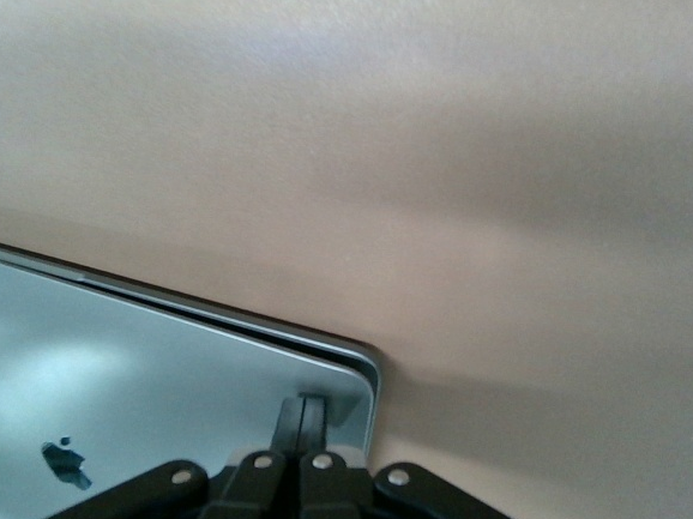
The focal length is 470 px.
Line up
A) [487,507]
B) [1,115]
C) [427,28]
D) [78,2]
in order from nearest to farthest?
[487,507] < [427,28] < [78,2] < [1,115]

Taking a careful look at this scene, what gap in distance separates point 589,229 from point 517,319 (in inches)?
1.37

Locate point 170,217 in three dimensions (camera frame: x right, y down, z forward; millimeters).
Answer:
(-65, -16, 170)

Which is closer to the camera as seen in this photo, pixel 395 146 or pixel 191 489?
pixel 191 489

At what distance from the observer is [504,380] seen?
157 millimetres

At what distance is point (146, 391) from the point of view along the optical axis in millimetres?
198

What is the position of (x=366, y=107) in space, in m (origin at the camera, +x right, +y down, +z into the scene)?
(0.006, -0.045, 0.136)

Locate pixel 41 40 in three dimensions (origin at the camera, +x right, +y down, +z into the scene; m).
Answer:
(-0.107, -0.077, 0.159)

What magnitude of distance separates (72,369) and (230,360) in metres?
0.086

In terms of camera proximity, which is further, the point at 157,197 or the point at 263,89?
the point at 157,197

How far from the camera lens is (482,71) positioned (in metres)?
0.124

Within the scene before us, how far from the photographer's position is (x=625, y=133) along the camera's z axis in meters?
0.120

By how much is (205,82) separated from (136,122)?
0.033 meters

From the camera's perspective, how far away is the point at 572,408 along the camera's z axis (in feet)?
0.504

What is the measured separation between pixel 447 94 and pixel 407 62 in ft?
0.047

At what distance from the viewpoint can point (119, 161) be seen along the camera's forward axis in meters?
0.168

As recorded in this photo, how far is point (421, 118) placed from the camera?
0.436ft

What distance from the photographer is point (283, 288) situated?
168 millimetres

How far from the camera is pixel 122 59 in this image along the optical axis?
153 mm

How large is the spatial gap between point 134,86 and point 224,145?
0.123 ft

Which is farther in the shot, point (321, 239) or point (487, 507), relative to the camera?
point (321, 239)

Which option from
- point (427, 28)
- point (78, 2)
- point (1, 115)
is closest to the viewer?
point (427, 28)
